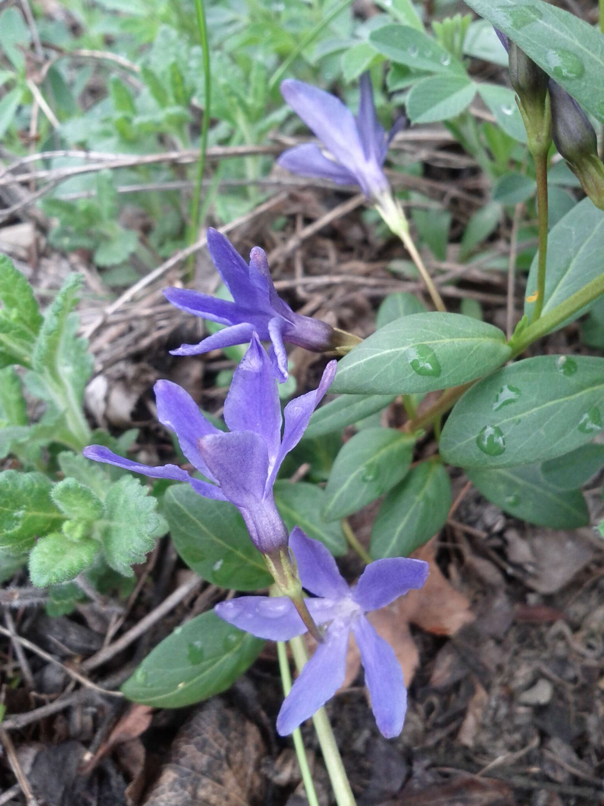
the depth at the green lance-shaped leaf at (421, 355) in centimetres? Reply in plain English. The green lance-shaped leaf at (421, 355) sits about 15.1 cm away.
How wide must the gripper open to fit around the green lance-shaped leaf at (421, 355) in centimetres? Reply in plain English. About 1.3 cm, judging by the image.
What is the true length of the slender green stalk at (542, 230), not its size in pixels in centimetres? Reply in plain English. Somewhere around 2.7 cm.
